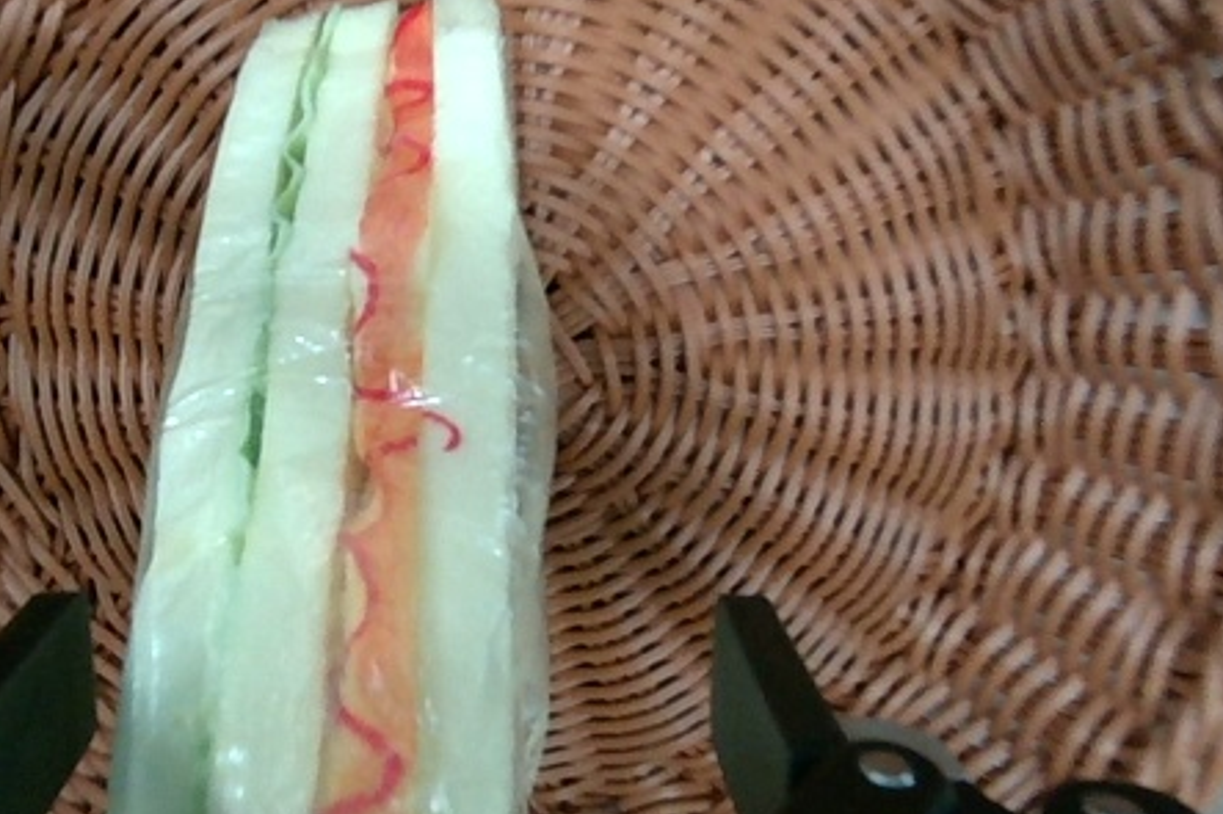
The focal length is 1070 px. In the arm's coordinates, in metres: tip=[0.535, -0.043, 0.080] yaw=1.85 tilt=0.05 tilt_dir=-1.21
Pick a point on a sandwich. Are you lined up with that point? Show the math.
Sandwich: at (346, 478)
Where the gripper would land: (411, 613)
Error right in the picture ≈ -0.006 m
Error up in the picture ≈ 0.028 m
Picture right, in the arm's axes = (cos(yaw), sin(yaw)) = (cos(1.85), sin(1.85)) = (-0.276, 0.961)
Picture up, in the arm's axes = (-sin(yaw), cos(yaw)) = (-0.961, -0.276)
Move = error right × picture right + error up × picture up = -0.006 × (-0.276, 0.961) + 0.028 × (-0.961, -0.276) = (-0.025, -0.013) m
New position = tip + move = (0.535, -0.043) + (-0.025, -0.013) = (0.510, -0.056) m
Distance to move = √((-0.025)² + (-0.013)²) = 0.028 m
Lined up (within 0.02 m)? 0.028 ≥ 0.02, so no
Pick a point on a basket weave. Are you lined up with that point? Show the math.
Basket weave: at (898, 285)
Where the gripper would land: (411, 613)
Error right in the picture ≈ 0.091 m
Error up in the picture ≈ 0.039 m
Picture right, in the arm's axes = (cos(yaw), sin(yaw)) = (cos(1.85), sin(1.85)) = (-0.276, 0.961)
Picture up, in the arm's axes = (-sin(yaw), cos(yaw)) = (-0.961, -0.276)
Move = error right × picture right + error up × picture up = 0.091 × (-0.276, 0.961) + 0.039 × (-0.961, -0.276) = (-0.063, 0.077) m
New position = tip + move = (0.535, -0.043) + (-0.063, 0.077) = (0.472, 0.034) m
Distance to move = √((-0.063)² + 0.077²) = 0.099 m
Lined up (within 0.02 m)? 0.099 ≥ 0.02, so no
